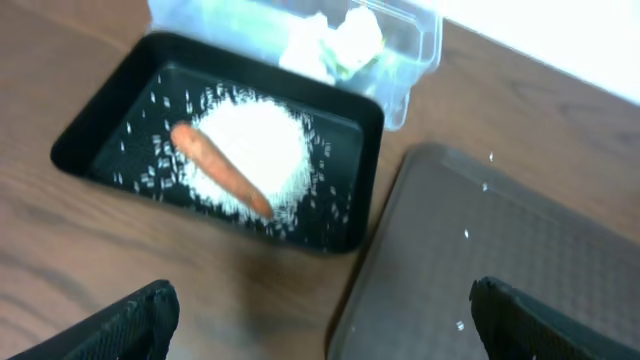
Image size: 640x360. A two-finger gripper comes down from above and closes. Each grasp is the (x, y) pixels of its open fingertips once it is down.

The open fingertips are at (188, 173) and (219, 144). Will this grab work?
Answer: Yes

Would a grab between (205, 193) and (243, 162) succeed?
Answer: Yes

